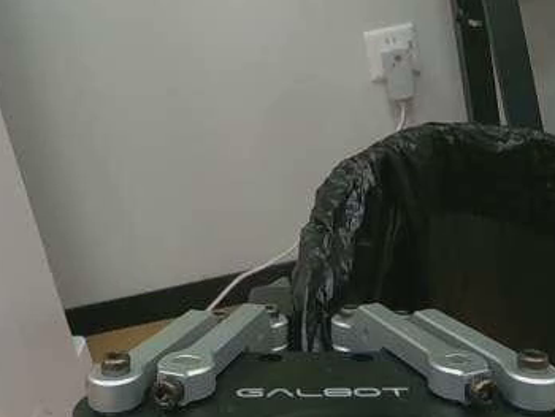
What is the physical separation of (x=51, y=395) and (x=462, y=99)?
0.789 meters

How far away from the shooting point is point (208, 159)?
3.577 ft

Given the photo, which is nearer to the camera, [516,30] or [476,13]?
[516,30]

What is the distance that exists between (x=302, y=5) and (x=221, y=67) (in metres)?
0.170

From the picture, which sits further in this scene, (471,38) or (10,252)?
(471,38)

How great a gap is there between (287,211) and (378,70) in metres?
0.295

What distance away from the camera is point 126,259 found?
1.141m

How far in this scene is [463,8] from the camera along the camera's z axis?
89.4cm

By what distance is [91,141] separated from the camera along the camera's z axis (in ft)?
3.517

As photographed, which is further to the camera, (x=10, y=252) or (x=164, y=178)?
(x=164, y=178)

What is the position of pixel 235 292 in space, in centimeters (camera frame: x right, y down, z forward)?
(-7.6, 15.0, 114.1)

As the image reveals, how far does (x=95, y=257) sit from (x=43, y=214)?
120 millimetres

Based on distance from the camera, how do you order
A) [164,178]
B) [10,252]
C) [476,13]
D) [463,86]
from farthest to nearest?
[164,178] → [463,86] → [476,13] → [10,252]

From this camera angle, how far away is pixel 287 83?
105.6cm

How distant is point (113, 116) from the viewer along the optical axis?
106.0 cm

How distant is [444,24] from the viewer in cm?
103.8

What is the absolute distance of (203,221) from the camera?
1.125 metres

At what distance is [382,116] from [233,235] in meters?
0.339

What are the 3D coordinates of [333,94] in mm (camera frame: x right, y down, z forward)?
(97, -197, 1065)

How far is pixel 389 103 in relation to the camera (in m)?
1.074

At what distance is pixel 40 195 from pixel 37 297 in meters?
0.344

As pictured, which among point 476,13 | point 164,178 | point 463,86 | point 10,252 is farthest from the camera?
point 164,178

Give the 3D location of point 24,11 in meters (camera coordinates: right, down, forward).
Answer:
(-0.417, -0.324, 0.998)
